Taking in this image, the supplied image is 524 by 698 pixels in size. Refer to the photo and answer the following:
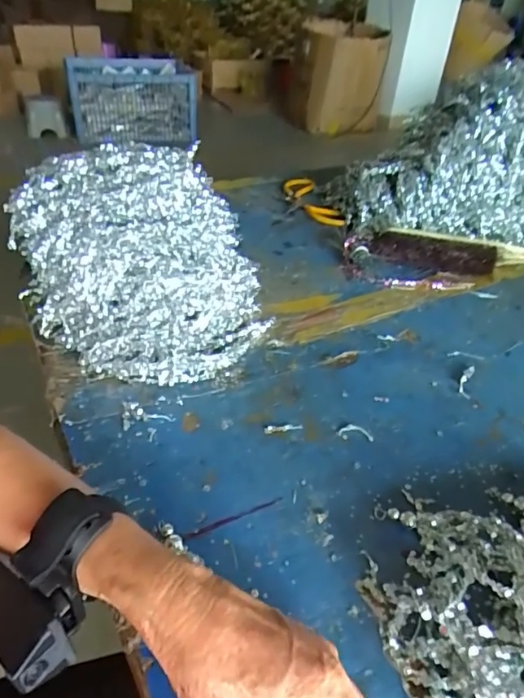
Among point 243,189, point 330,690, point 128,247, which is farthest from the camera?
point 243,189

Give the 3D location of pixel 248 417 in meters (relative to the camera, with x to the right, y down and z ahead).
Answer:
(-0.012, 0.064, 0.458)

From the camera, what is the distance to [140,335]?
19.42 inches

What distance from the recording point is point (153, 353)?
500 mm

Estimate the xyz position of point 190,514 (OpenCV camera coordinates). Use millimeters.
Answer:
(-54, 127, 377)

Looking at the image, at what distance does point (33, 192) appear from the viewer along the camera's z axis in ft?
1.543

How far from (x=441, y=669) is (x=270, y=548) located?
12.7 cm

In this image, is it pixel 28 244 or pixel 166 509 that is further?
pixel 28 244

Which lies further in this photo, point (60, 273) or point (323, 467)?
point (60, 273)

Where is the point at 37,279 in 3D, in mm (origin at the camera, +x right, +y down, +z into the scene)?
(-221, -69, 486)

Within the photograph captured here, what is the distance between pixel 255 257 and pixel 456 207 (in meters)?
0.311

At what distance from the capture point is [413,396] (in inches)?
19.65

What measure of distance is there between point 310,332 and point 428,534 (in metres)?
0.271

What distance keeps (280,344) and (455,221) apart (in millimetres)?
383

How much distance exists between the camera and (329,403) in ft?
1.558

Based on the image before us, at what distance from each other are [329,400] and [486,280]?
0.374 m

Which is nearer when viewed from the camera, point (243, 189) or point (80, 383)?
point (80, 383)

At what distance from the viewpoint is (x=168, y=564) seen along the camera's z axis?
243mm

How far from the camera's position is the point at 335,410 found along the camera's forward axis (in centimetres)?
46.8

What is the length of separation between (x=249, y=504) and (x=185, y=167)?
0.342 metres

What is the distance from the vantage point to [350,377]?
0.516 metres

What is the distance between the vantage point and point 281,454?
0.429 metres

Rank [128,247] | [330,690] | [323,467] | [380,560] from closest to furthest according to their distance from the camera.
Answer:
1. [330,690]
2. [380,560]
3. [323,467]
4. [128,247]
